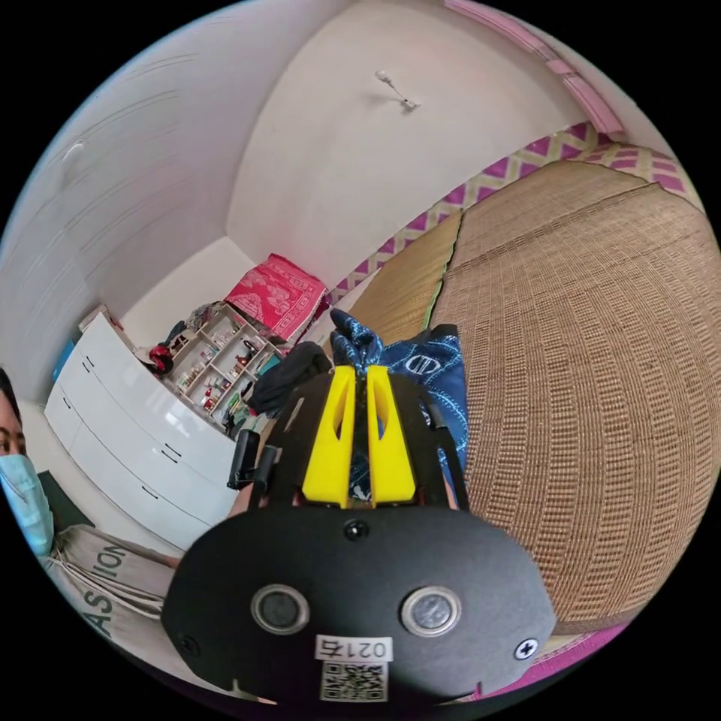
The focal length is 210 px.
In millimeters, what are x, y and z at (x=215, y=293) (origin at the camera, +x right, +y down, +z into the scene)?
(-2453, -1225, 2871)

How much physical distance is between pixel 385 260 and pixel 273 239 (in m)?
1.879

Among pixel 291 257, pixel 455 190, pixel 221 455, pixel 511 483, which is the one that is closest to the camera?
pixel 511 483

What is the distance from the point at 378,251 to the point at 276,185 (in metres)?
1.694

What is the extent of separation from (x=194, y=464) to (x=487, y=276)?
311.4 cm

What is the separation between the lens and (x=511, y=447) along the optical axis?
0.314 metres

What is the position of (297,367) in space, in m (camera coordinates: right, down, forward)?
(-0.345, -0.003, 1.052)

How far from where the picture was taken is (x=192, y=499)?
1735 millimetres

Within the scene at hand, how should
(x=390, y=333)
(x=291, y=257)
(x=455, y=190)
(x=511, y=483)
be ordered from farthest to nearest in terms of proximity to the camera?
1. (x=291, y=257)
2. (x=455, y=190)
3. (x=390, y=333)
4. (x=511, y=483)

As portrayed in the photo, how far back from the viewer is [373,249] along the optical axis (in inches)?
91.44

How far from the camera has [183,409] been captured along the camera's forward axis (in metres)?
1.922

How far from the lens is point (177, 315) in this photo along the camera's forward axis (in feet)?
8.155

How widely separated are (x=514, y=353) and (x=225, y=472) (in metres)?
2.896

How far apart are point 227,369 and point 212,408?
23.80 inches

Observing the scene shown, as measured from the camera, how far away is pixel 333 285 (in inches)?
120.08

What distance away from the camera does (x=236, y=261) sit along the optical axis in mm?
3133

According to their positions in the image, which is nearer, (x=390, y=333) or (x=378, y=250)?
(x=390, y=333)

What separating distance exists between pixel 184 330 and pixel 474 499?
138.77 inches

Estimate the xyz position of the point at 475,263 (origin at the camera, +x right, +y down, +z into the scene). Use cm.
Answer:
(51.8, -48.8, 85.3)

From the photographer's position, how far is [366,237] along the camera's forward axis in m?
2.236

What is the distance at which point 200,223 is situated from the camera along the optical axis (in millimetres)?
2297

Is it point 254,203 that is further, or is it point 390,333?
point 254,203

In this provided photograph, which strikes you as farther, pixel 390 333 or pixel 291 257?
pixel 291 257
